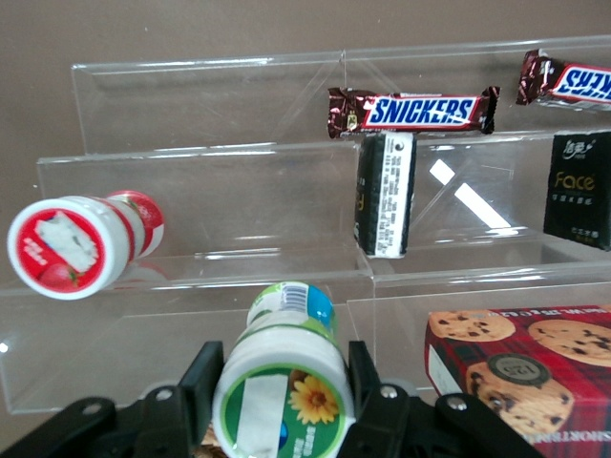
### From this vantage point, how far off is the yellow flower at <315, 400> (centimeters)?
13.2 centimetres

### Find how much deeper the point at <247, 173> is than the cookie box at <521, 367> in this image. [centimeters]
18.8 centimetres

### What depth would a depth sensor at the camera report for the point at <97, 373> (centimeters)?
32.0 centimetres

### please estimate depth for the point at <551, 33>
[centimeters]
33.9 centimetres

